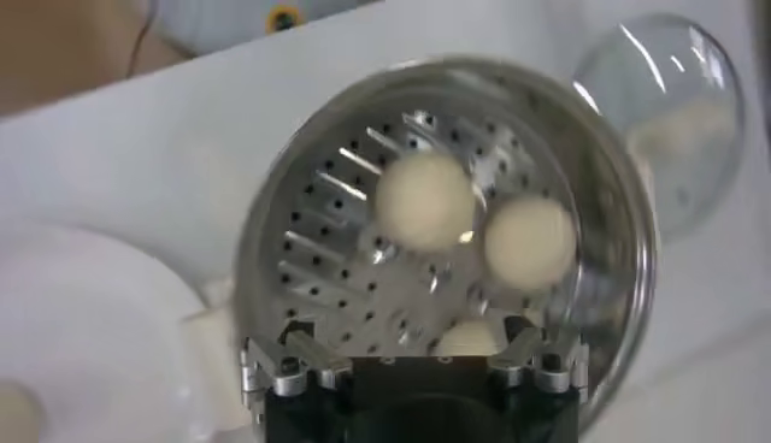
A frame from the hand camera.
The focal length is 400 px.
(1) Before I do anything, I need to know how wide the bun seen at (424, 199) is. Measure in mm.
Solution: 75 mm
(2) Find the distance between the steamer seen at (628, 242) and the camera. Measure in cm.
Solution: 30.6 cm
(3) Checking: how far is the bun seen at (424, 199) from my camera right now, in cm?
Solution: 28.1 cm
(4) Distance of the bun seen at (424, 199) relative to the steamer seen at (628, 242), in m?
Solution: 0.164 m
